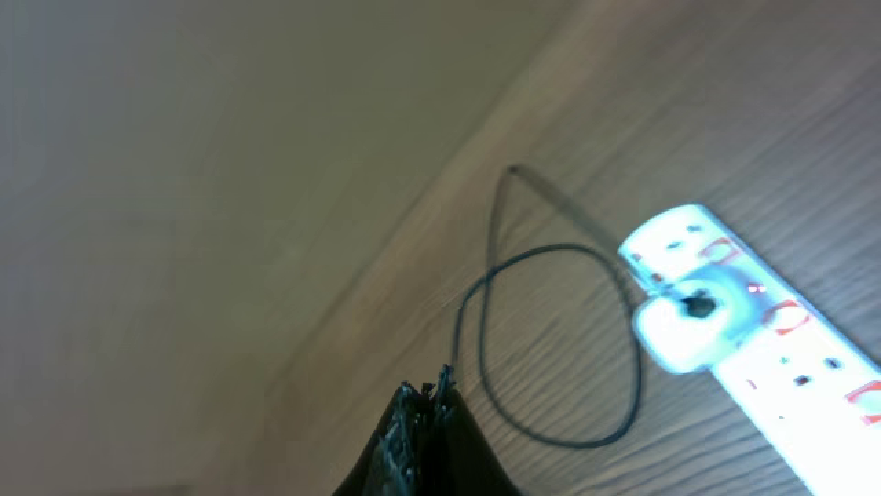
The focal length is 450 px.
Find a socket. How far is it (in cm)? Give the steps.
Pixel: (800, 378)
Opposite edges: (726, 388), (817, 310)
Size in the image = √((817 - 726)² + (388 - 310)²) = 120 px
Real size ≈ 6.8 cm
Distance from the camera = focal length · real size / size in the image = 450 · 6.8 / 120 = 25.5 cm
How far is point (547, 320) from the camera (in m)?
0.415
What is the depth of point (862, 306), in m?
0.258
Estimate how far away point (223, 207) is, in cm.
52.0
